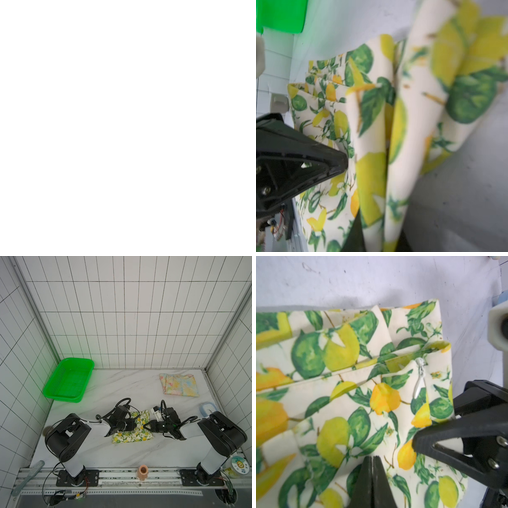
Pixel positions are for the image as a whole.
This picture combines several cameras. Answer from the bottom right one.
closest between the spot at pixel [270, 491] and the spot at pixel [386, 274] - the spot at pixel [270, 491]
which farther the spot at pixel [449, 360] vs the cloth at [313, 386] - the spot at pixel [449, 360]
the spot at pixel [477, 279] vs the spot at pixel [293, 340] closest - the spot at pixel [293, 340]
